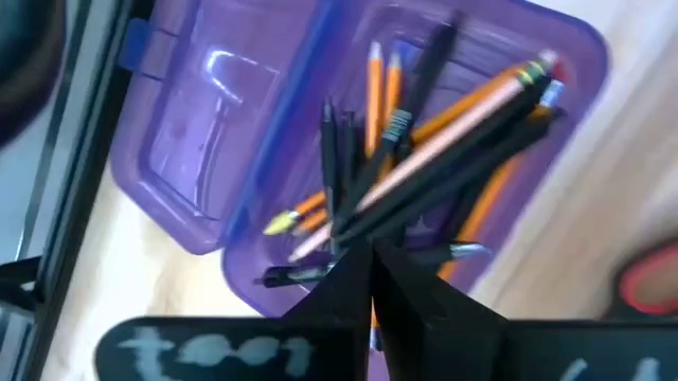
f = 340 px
Estimate how far from the lens pixel (308, 179) is. Use cm. No need to be exact. Use a full sentence.
=> Pixel (308, 179) appears at a camera distance of 24 cm.
how far apart pixel (101, 166) and pixel (308, 179)
Use cm. No need to be exact. Use a full sentence.
=> The 3D distance between pixel (101, 166) and pixel (308, 179) comes to 20 cm.
What's the additional depth of pixel (101, 166) compared with pixel (496, 127)? Use cm. No need to be exact. Use a full sentence.
=> The depth gap between pixel (496, 127) and the farther pixel (101, 166) is 13 cm.
Figure out whether pixel (323, 203) or pixel (453, 204) is nearer the camera. Use a full sentence.
=> Of pixel (453, 204) and pixel (323, 203), nearest the camera position is pixel (453, 204).
